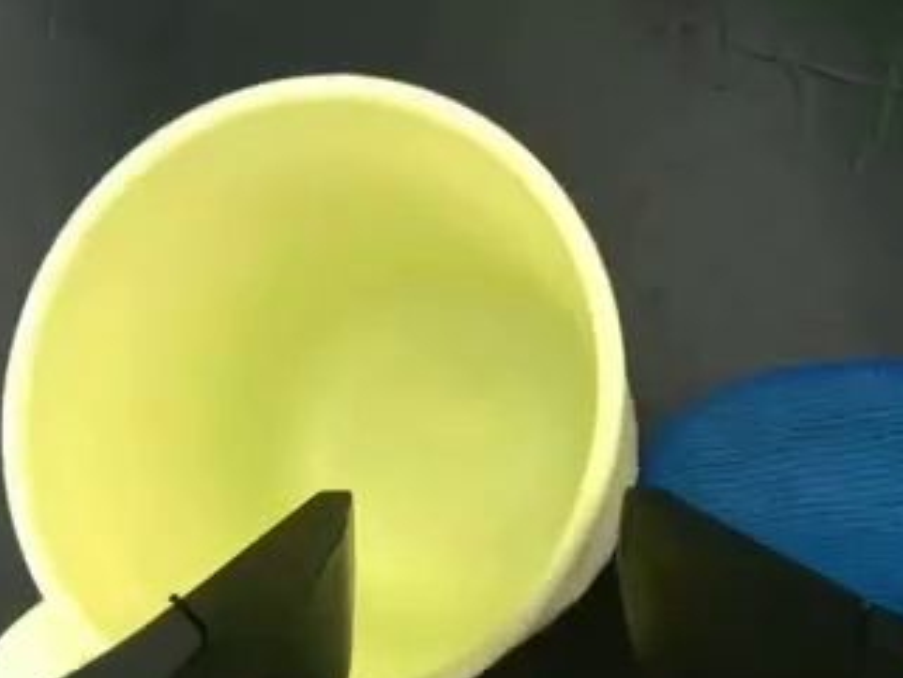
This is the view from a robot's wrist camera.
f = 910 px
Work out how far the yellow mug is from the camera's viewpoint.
18 cm.
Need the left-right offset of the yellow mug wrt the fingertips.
3 cm left.
